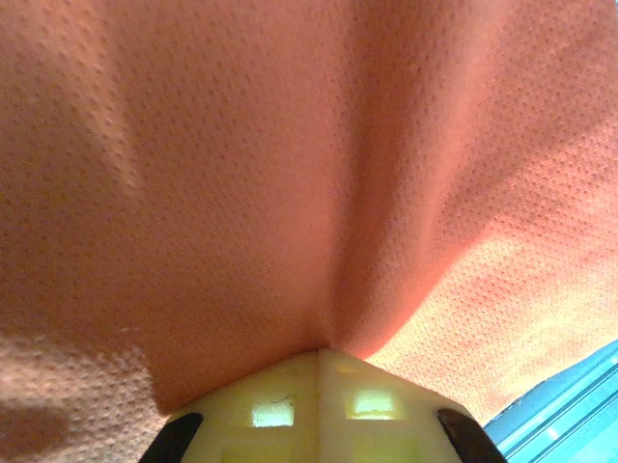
Query: If I'm looking through this camera, how far away is the spot at pixel x=448, y=281? Measure in cm. Answer in JSON.
Result: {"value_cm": 9.9}
Query: Measure how far the spot at pixel x=284, y=108 and the spot at pixel x=20, y=442 are from each other. Measure in cm. Answer in JSON.
Result: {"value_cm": 8.1}
Query: how far away is the spot at pixel x=270, y=330 from the camera in this shot
Measure in cm. Answer in JSON.
Result: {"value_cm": 8.9}
Query: What's the distance from my viewpoint to the spot at pixel x=20, y=442? Measure in cm. Answer in JSON.
Result: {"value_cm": 7.1}
Query: Looking at this photo, what's the depth of the spot at pixel x=284, y=108? Measure in cm. Answer in JSON.
Result: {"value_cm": 7.1}
Query: What depth would a depth sensor at the camera report for the spot at pixel x=215, y=432? Measure in cm. Answer in JSON.
Result: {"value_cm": 6.0}
Query: Compute the depth of the spot at pixel x=262, y=431 in camera coordinates. Measure in cm. Answer in JSON.
Result: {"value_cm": 6.2}
